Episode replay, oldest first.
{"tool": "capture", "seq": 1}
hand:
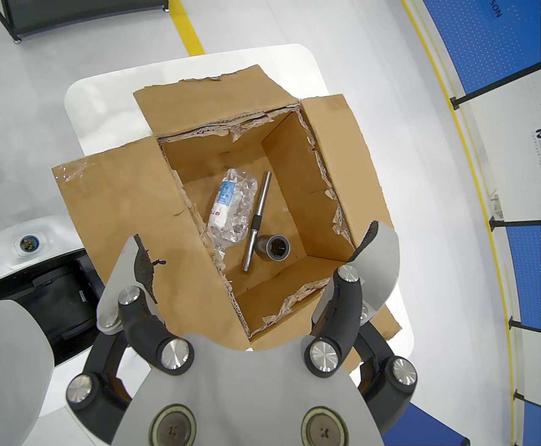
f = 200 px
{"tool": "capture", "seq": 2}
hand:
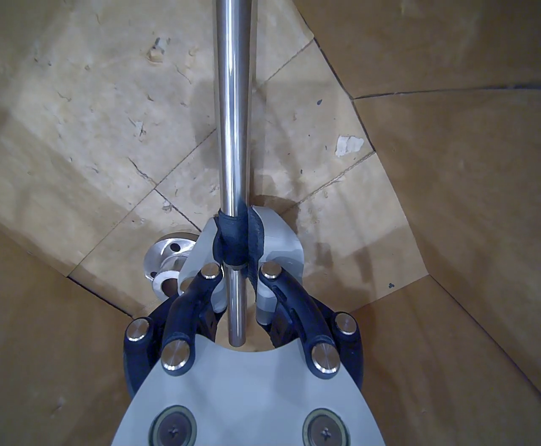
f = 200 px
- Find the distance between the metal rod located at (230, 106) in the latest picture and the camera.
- The distance between the lens and the metal rod located at (230, 106) in the latest picture is 80 mm.
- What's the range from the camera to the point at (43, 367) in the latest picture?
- Relative to the camera, the point at (43, 367) in the latest picture sits at a depth of 114 mm.
